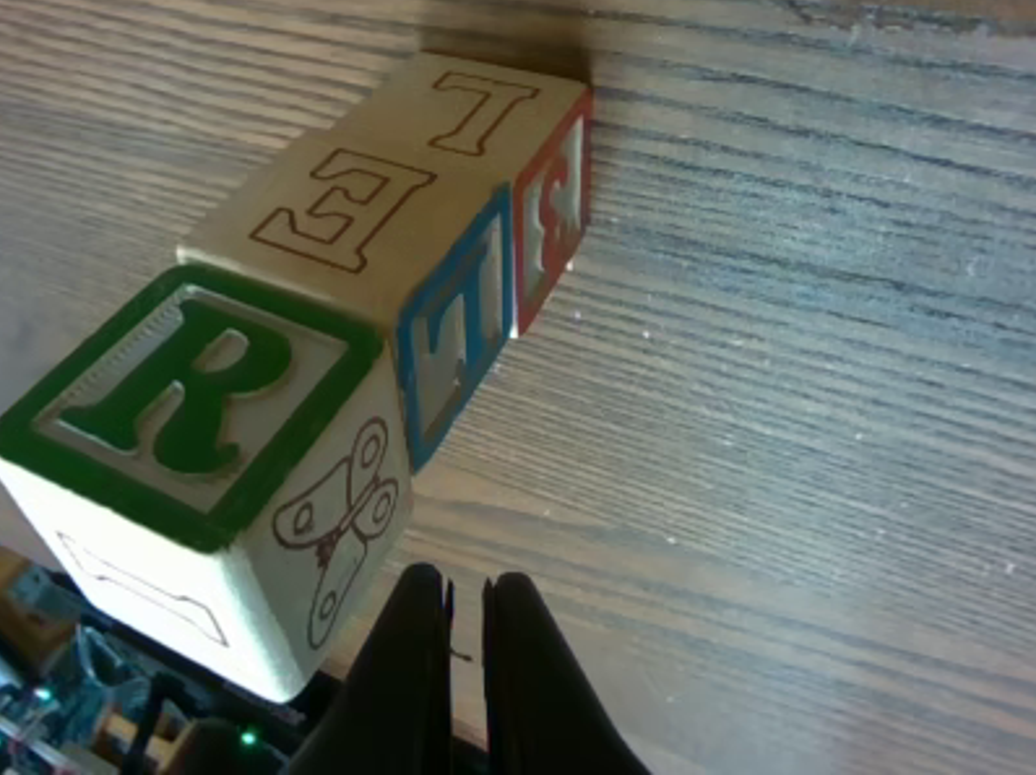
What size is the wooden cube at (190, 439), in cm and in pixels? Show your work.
Real size ≈ 4.1 cm
Edges: (63, 360), (382, 558)
Size in pixels = √((382 - 63)² + (558 - 360)²) = 375 px
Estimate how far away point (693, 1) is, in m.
0.114
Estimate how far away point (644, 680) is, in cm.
24.8
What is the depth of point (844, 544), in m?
0.171
